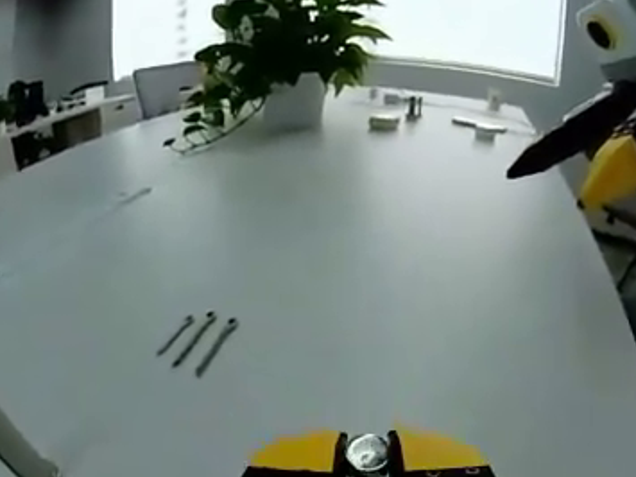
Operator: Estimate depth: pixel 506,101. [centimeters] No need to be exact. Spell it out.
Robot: Two hundred one centimetres.
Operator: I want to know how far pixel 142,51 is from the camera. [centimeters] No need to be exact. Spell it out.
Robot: Three hundred twenty-nine centimetres.
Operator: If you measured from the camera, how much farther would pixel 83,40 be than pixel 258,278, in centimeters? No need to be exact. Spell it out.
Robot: Three hundred thirty centimetres.
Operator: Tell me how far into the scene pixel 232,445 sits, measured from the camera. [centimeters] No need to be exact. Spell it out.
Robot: Sixteen centimetres.
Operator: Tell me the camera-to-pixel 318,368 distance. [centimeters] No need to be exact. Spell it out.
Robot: Twenty-one centimetres.
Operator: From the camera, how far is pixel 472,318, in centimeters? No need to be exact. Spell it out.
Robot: Twenty-four centimetres.
